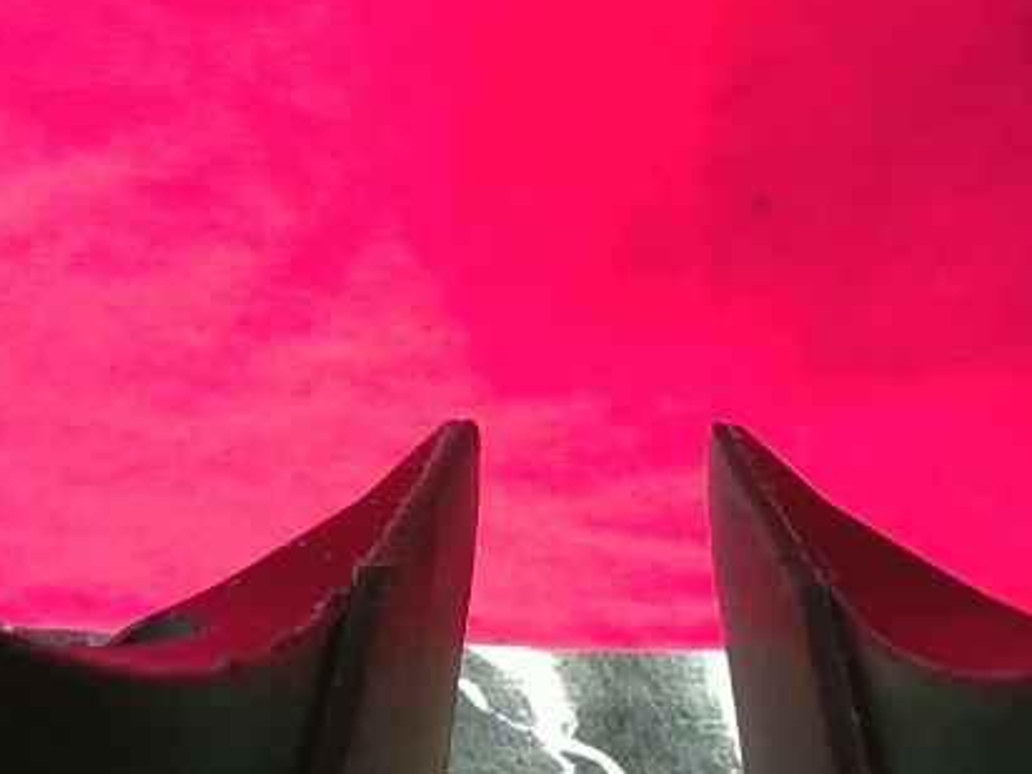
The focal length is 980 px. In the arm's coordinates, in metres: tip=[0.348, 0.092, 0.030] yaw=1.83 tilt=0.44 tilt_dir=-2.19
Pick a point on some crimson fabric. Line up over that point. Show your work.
Crimson fabric: at (299, 91)
Where the gripper would land: (628, 366)
Offset right in the image ≈ -0.054 m
Offset up in the image ≈ 0.044 m
Image right, in the arm's axes = (cos(yaw), sin(yaw)) = (cos(1.83), sin(1.83)) = (-0.256, 0.967)
Image up, in the arm's axes = (-sin(yaw), cos(yaw)) = (-0.967, -0.256)
Move = offset right * image right + offset up * image up = -0.054 * (-0.256, 0.967) + 0.044 * (-0.967, -0.256) = (-0.029, -0.063) m
New position = tip + move = (0.348, 0.092) + (-0.029, -0.063) = (0.319, 0.029) m
Distance to move = sqrt((-0.029)^2 + (-0.063)^2) = 0.069 m
Lined up before the move (within 0.02 m)? 0.069 >= 0.02, so no
